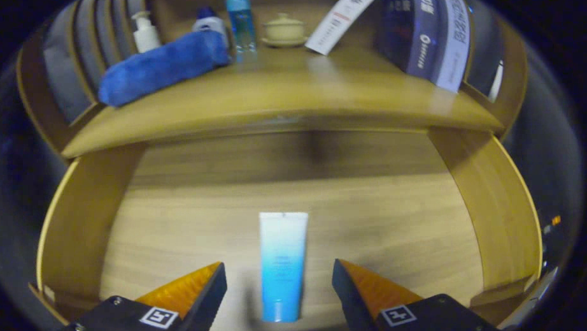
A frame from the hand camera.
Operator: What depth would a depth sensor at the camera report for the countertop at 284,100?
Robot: 16.1 cm
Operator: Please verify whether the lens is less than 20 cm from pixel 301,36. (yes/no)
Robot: no
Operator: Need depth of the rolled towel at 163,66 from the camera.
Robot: 18.5 cm
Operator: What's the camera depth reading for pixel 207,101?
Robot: 16.7 cm
